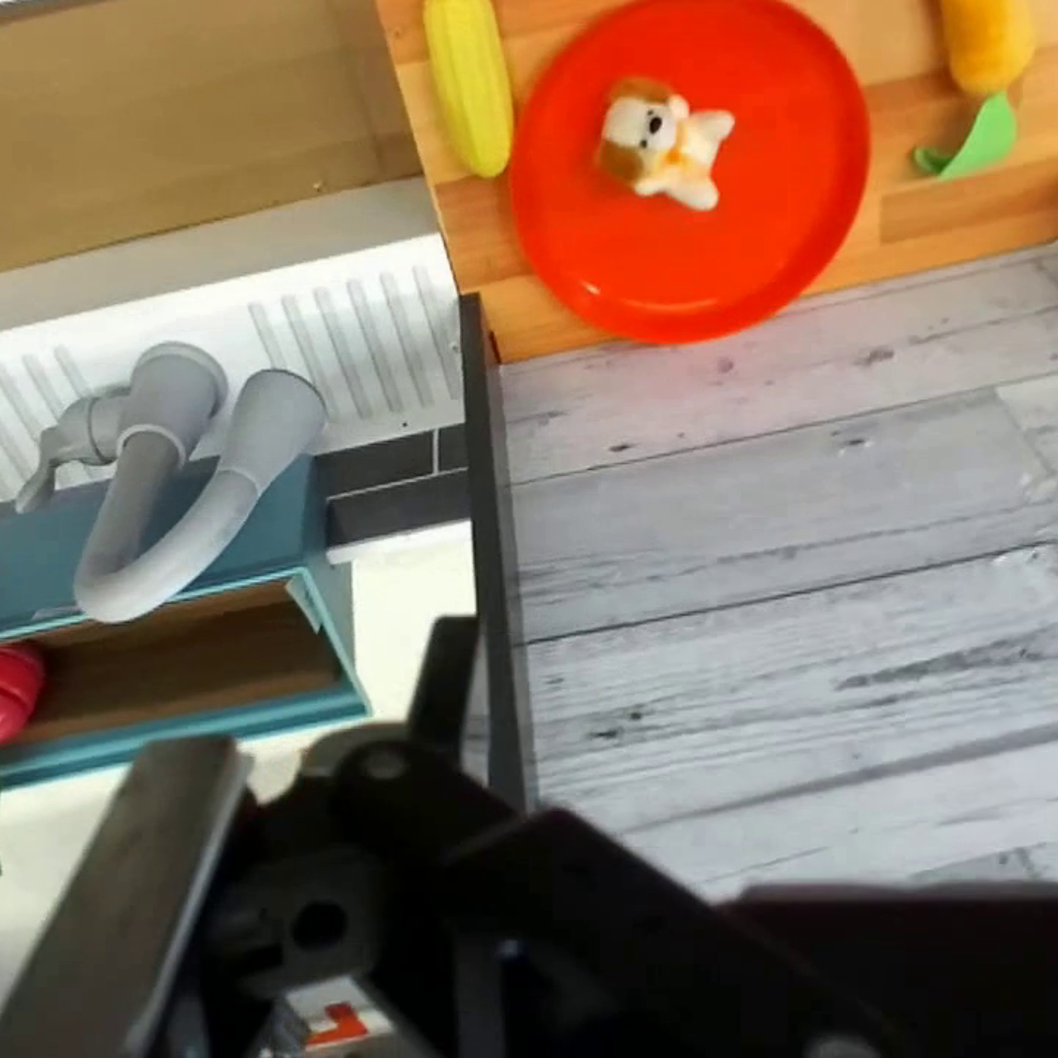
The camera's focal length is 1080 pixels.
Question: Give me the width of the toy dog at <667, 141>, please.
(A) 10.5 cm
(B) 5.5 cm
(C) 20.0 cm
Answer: (B)

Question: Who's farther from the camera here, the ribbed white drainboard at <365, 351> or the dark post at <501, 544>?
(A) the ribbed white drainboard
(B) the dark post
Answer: (A)

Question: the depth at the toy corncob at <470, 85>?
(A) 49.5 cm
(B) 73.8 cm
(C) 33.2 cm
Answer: (A)

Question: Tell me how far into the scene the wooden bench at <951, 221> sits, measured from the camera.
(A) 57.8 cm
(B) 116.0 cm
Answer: (A)

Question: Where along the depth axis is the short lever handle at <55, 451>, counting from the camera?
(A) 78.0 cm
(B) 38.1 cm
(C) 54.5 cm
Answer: (C)

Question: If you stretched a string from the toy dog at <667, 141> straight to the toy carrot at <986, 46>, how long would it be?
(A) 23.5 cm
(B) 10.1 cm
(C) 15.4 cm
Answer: (C)

